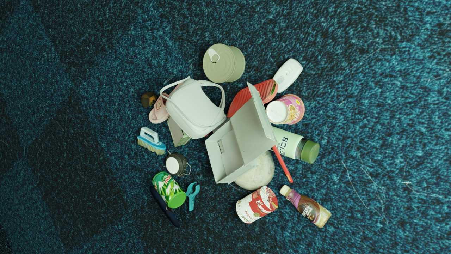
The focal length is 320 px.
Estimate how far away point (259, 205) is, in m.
1.051
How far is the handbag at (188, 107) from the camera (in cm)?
108.2
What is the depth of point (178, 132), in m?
1.158
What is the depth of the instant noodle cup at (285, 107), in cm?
98.4
